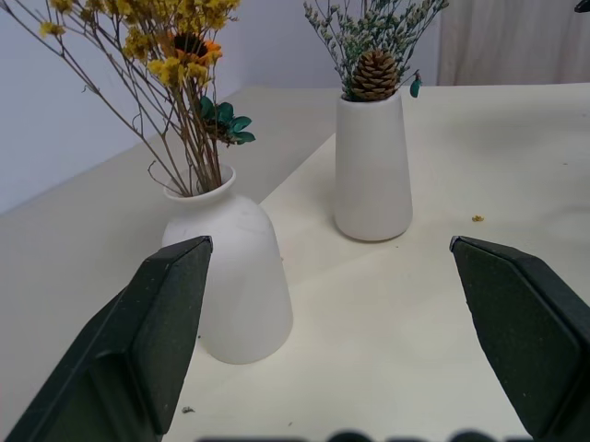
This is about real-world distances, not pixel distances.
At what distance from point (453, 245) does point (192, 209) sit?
0.16 metres

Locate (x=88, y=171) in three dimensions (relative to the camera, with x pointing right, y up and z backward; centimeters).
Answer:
(-37.7, 9.4, -65.6)

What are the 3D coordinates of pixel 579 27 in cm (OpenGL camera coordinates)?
(86.2, 59.7, -108.5)

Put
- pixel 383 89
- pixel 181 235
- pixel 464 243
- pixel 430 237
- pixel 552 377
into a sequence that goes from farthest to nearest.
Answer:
pixel 430 237, pixel 383 89, pixel 181 235, pixel 464 243, pixel 552 377

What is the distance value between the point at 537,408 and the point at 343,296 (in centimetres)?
24.6

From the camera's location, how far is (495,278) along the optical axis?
82 millimetres

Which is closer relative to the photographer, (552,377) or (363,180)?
(552,377)

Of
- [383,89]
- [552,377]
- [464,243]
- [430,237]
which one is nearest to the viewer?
[552,377]

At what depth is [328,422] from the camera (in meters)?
0.23

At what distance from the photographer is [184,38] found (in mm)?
185

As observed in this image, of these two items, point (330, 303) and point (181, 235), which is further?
point (330, 303)

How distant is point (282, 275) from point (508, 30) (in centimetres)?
132.7

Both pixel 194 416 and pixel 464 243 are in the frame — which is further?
pixel 194 416

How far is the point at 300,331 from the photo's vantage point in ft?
0.95

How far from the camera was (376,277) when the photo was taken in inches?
12.70

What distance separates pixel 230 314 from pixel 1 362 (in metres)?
0.23

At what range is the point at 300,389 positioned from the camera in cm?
24.8

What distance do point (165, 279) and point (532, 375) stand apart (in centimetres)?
7.4

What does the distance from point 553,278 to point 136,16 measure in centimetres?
20.1

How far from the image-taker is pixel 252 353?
26.9 cm

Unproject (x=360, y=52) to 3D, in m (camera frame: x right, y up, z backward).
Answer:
(0.051, 0.133, -0.279)

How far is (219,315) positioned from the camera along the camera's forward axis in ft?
0.82

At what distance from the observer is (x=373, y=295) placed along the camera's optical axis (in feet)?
1.01
